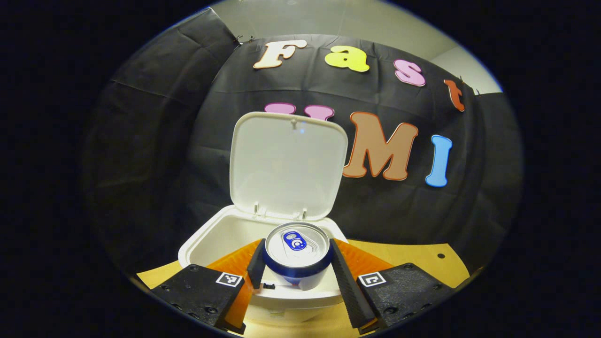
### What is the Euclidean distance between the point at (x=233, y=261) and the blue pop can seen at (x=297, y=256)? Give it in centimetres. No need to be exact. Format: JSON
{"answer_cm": 5}

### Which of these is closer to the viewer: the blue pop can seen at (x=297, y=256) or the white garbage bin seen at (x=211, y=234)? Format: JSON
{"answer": "blue pop can"}

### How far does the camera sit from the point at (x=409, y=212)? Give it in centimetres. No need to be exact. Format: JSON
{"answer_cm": 54}

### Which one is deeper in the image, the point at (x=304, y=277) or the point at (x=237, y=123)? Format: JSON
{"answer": "point at (x=237, y=123)"}

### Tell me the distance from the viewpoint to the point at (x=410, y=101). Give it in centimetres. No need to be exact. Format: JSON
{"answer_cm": 47}

